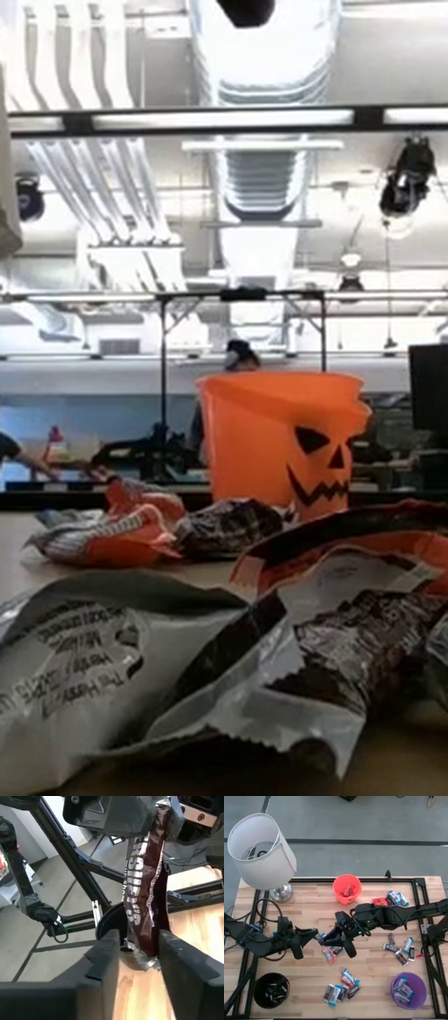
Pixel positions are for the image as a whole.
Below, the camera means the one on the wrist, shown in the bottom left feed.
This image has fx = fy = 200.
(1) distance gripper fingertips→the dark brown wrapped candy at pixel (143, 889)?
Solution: roughly 28 millimetres
